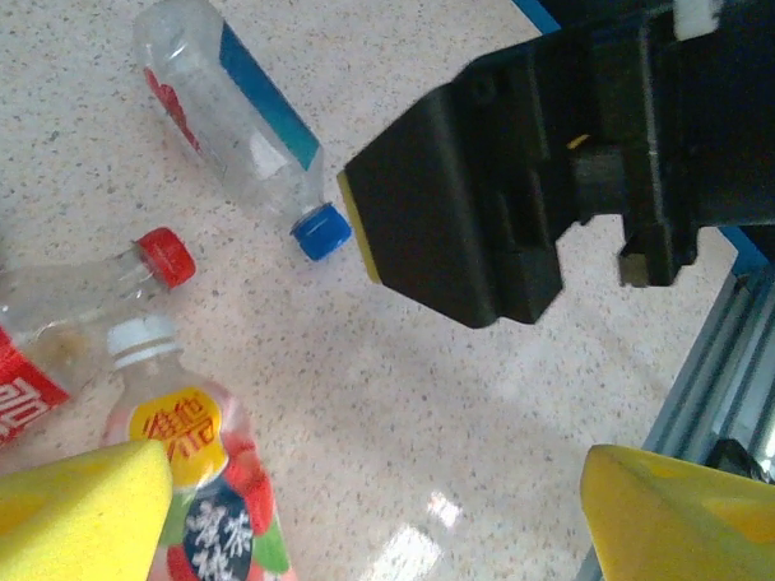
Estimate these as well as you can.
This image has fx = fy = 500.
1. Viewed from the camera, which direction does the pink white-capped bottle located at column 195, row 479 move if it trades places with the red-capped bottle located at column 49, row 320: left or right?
Left
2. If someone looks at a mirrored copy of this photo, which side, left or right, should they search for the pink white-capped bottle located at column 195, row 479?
Right
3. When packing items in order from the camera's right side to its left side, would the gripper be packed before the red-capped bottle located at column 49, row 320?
Yes
